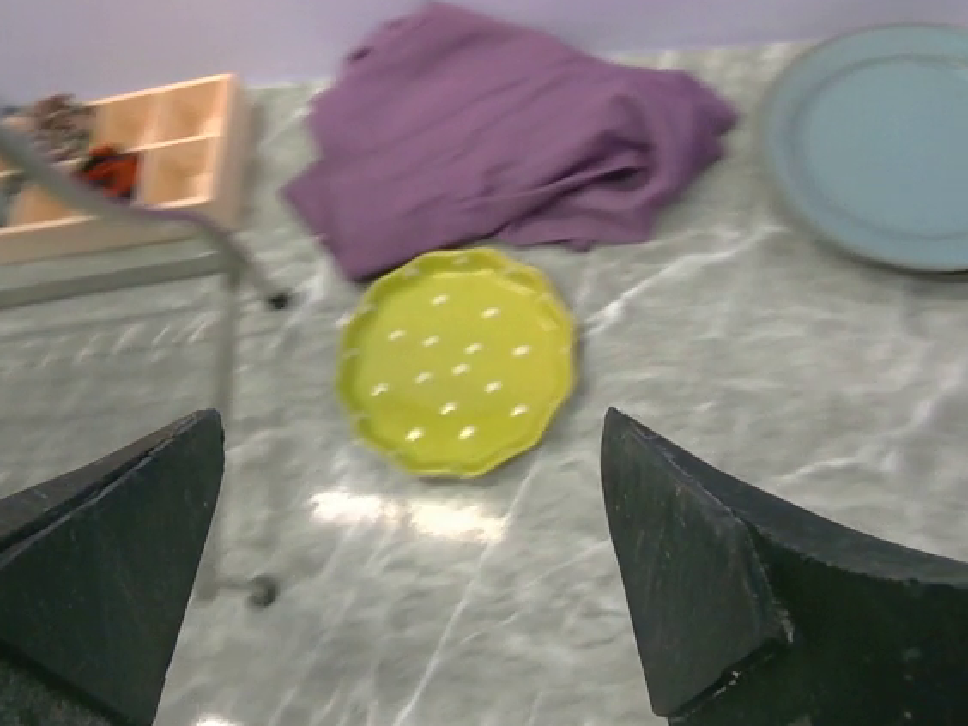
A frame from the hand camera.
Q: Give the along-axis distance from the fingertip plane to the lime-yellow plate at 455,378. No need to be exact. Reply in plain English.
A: Along the tool axis, the lime-yellow plate at 455,378 sits beyond the tool tip by 25 cm.
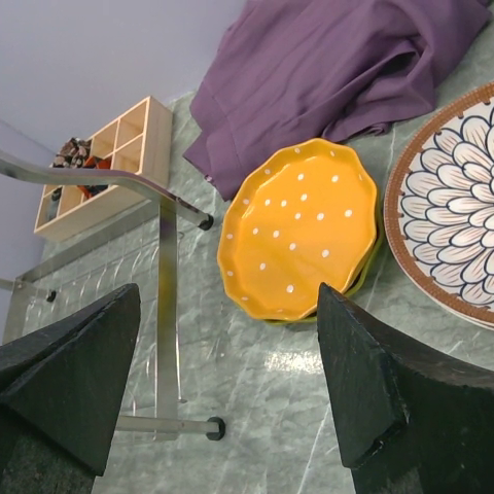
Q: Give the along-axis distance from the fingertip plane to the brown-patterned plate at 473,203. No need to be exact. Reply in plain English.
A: Along the tool axis, the brown-patterned plate at 473,203 sits beyond the tool tip by 16 cm.
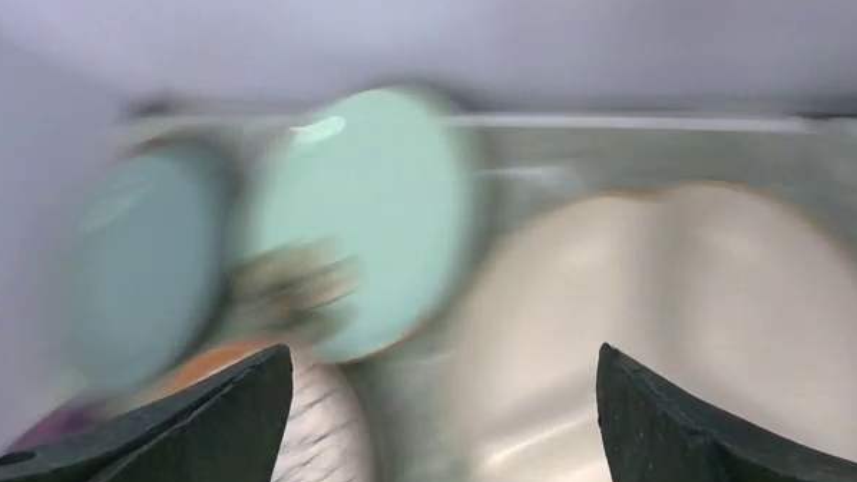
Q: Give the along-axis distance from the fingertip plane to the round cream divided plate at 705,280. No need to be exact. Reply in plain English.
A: Along the tool axis, the round cream divided plate at 705,280 sits beyond the tool tip by 12 cm.
